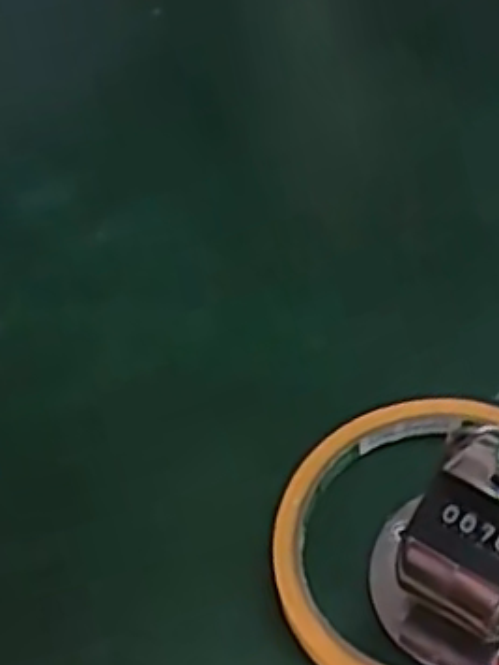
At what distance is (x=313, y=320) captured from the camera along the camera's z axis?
12.84 inches

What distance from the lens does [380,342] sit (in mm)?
314

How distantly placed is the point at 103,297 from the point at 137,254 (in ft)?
0.06

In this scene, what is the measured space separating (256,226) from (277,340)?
4.6 centimetres

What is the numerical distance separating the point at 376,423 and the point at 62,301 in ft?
0.35

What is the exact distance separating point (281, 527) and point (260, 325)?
0.08 m

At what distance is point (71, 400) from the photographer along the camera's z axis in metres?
0.31

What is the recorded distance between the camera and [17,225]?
36.0 cm

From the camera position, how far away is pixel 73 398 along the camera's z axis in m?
0.32

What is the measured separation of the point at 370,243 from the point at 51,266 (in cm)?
9.9

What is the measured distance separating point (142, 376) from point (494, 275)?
0.361 ft

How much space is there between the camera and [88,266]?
0.34 metres

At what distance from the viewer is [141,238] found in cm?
34.7

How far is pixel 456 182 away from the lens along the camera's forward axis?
34.4 cm

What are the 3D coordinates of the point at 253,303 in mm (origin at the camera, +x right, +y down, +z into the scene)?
(2, -8, 333)

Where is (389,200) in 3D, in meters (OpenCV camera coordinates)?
(0.046, -0.042, 0.347)

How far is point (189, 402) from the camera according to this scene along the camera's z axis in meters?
0.31

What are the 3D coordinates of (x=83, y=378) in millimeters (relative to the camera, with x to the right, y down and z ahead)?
(-48, 14, 319)
